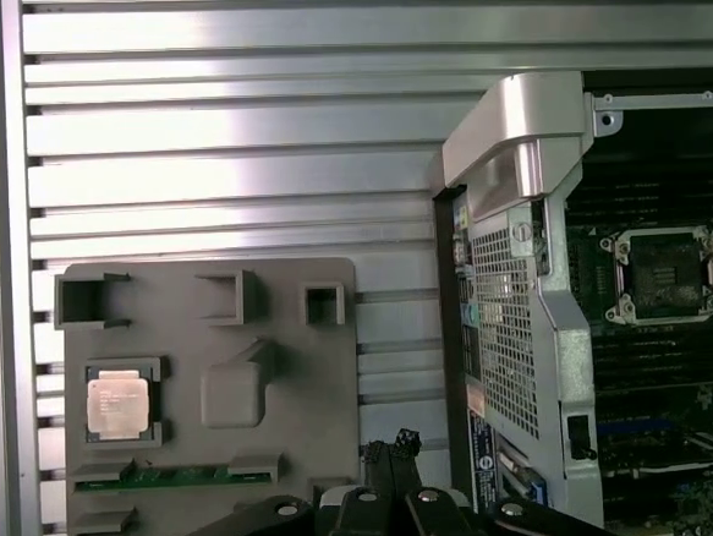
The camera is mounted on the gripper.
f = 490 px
### Which object has the greater depth, the spot at 712,119 or the black motherboard socket at pixel 668,274?
Looks like the black motherboard socket at pixel 668,274.

### What's the range from the camera to the green memory stick at pixel 165,474?
The depth is 34.9cm.

### How far does the camera sit from the cpu at pixel 118,404?
34.6cm from the camera.

### distance camera the spot at 618,411
About 37.0cm.

### From where this photo was taken, how far away is the spot at 494,322?
That's 29.7cm.

### depth check: the spot at 521,321 vs the spot at 158,339, which is farther
The spot at 158,339 is farther.

### In this picture, how far from the camera is the spot at 439,1?
That's 39.3cm.

